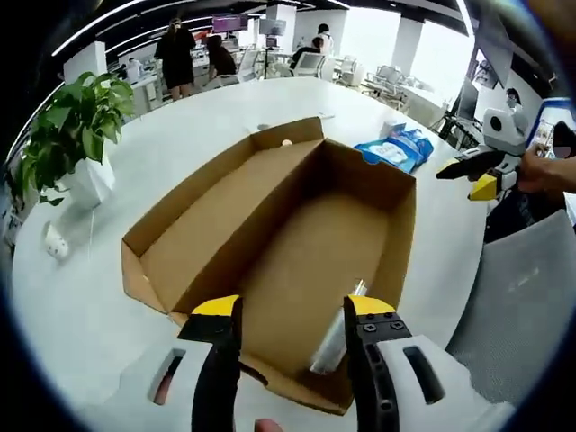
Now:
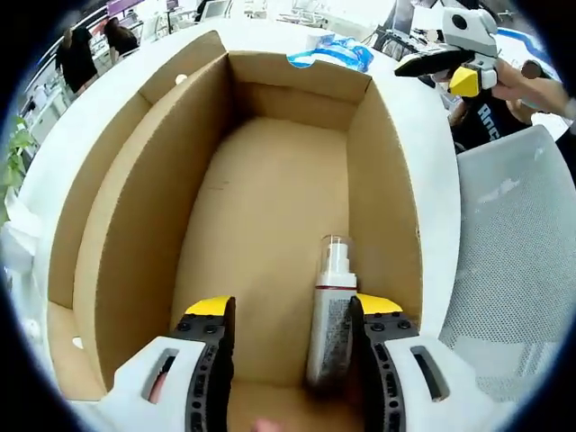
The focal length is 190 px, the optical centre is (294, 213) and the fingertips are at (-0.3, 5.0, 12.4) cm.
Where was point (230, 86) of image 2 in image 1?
[320, 162]
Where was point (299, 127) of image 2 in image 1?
[361, 203]
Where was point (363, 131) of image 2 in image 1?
[400, 218]
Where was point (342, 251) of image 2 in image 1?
[363, 291]
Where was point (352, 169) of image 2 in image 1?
[387, 243]
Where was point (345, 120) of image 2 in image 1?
[392, 206]
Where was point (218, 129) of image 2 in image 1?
[304, 191]
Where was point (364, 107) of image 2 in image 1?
[404, 202]
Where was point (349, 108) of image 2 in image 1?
[396, 198]
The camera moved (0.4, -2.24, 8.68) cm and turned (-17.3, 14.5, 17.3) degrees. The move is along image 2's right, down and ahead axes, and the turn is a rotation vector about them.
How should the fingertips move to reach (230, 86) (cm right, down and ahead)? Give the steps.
In image 1: (320, 162)
Lens distortion: too large to triangulate
Estimated depth ≈ 16.7 cm
Right of the camera ≈ -7.1 cm
Down from the camera ≈ -14.1 cm
Offset = (right, down, depth) - fingertips = (-7.1, -14.1, 16.7) - (-0.3, 5.0, 12.4) = (-6.8, -19.1, 4.3) cm
Would closing now pinch that exact spot? no
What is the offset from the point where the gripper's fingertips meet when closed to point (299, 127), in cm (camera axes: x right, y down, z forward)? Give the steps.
In image 1: (361, 203)
Lens distortion: small
Corrected for the turn = (361, 203) rotated by (17.3, -14.5, -17.3) degrees = (299, 132)
Shift in y = 132 - 127 = 5 px, too small to triangulate
Estimated depth ≈ 21.2 cm
Right of the camera ≈ 0.5 cm
Down from the camera ≈ -10.4 cm
Offset = (right, down, depth) - fingertips = (0.5, -10.4, 21.2) - (-0.3, 5.0, 12.4) = (0.8, -15.4, 8.8) cm
Would closing now pinch that exact spot? no
